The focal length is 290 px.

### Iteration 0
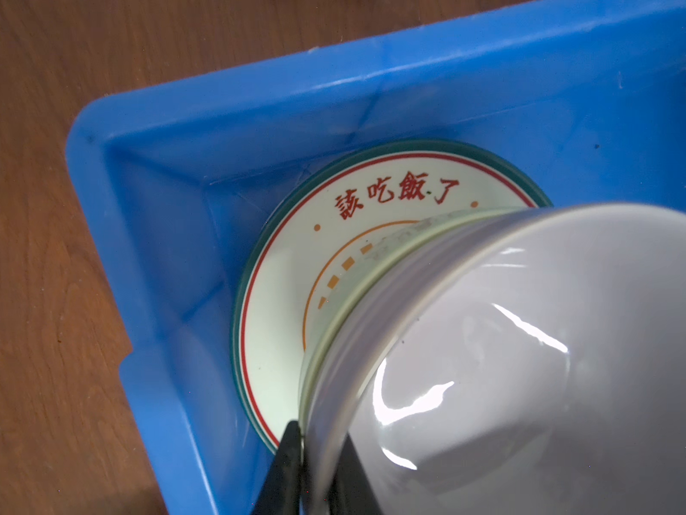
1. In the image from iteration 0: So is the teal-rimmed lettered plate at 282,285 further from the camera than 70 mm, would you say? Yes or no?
yes

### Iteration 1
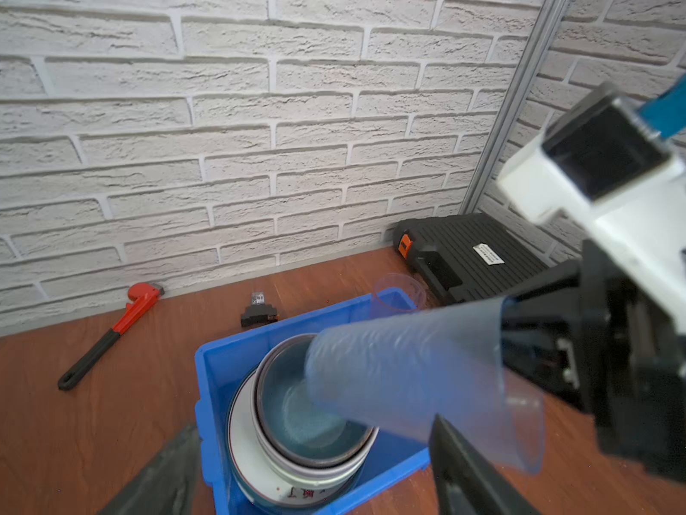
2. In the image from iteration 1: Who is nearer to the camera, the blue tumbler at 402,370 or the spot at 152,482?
the spot at 152,482
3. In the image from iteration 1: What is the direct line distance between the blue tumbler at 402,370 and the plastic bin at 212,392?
317 mm
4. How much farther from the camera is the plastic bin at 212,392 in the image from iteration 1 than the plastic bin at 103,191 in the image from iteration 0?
288 mm
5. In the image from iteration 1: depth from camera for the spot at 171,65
420 mm
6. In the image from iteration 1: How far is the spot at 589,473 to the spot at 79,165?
896 mm
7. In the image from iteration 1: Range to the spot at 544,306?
161 mm
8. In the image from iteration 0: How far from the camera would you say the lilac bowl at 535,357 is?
133 mm
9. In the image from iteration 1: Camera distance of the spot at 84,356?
442 mm
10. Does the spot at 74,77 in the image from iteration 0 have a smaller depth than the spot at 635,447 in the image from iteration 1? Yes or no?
no
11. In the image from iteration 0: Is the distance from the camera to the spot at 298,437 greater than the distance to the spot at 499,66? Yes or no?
no
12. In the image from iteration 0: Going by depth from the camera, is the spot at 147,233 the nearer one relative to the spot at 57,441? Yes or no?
yes
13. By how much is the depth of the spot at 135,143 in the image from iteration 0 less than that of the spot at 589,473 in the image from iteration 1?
358 mm
